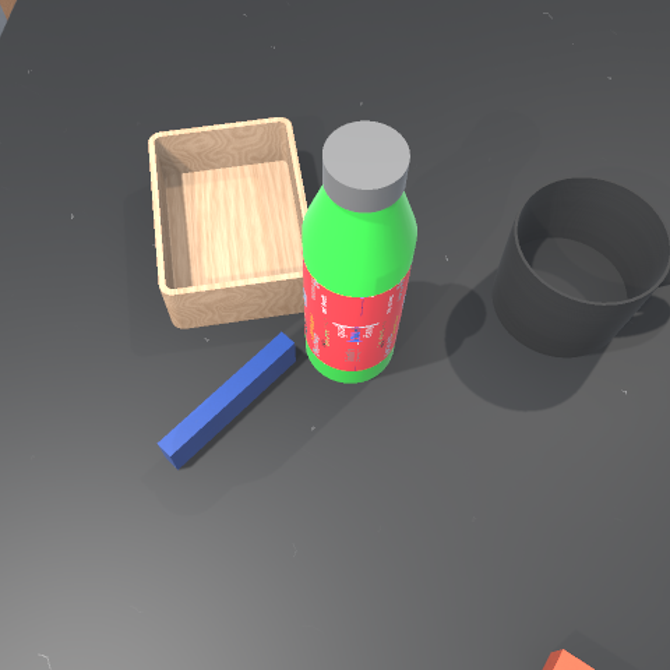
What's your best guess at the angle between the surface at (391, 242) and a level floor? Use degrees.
71
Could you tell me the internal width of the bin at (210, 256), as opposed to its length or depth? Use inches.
2.8
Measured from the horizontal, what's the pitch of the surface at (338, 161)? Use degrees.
0
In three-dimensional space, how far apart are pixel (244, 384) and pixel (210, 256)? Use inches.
3.5
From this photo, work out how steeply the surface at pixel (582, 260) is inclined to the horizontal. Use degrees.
0
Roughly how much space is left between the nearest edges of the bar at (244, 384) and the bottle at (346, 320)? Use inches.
0.3
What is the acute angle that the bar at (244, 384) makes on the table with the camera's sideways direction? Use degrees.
46
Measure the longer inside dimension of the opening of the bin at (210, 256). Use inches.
3.8
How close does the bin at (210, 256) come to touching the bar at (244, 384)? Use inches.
0.8
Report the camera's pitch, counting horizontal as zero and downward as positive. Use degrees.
63
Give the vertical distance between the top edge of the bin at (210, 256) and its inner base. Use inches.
1.3
